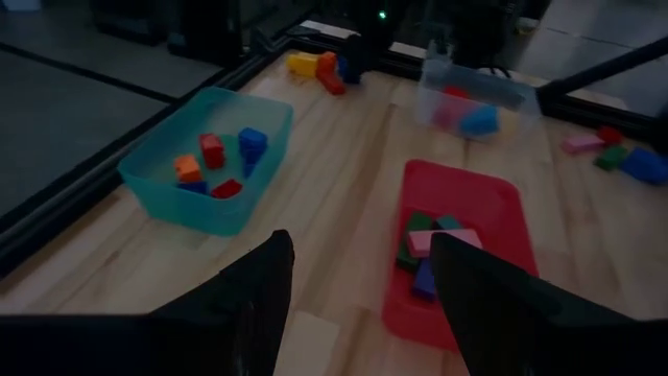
(1) When listing objects in order starting from the image's right edge, does the orange block at (189, 172) come before or after the gripper?
Solution: after
(2) Which vertical edge of the picture, left or right, is furthest from the orange block at (189, 172)?
Solution: right
